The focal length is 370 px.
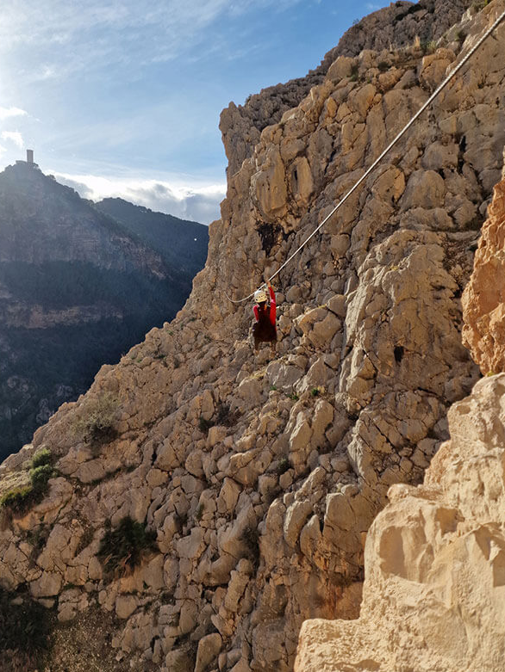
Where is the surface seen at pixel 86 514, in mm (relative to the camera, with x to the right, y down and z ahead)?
(-5781, 6243, 12861)

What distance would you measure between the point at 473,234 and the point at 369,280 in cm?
282

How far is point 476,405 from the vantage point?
13.9 ft

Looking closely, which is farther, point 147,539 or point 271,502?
point 147,539

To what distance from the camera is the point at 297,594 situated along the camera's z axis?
8.02 meters

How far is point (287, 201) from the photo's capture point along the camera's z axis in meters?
15.1

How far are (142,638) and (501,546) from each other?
10821 millimetres

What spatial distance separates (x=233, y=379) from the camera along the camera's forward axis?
13487 mm

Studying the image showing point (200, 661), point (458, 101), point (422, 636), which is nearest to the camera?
point (422, 636)

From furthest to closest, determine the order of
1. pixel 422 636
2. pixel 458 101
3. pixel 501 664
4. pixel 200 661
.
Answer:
1. pixel 458 101
2. pixel 200 661
3. pixel 422 636
4. pixel 501 664

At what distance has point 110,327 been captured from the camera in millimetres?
62783

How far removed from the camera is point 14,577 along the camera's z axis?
12.1 meters

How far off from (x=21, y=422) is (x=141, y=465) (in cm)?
4089

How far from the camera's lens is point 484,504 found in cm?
334

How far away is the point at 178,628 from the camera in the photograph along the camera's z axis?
9.58m

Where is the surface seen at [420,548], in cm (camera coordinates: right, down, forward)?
(155, 195, 339)

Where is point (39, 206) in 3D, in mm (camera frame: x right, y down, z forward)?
(-39987, -24237, 69389)

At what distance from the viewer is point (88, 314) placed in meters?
63.0

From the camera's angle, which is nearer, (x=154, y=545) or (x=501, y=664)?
(x=501, y=664)

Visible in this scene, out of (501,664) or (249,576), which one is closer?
(501,664)

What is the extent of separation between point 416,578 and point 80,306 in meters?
67.7

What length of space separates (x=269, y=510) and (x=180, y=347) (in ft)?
31.6

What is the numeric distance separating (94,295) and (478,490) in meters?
69.0
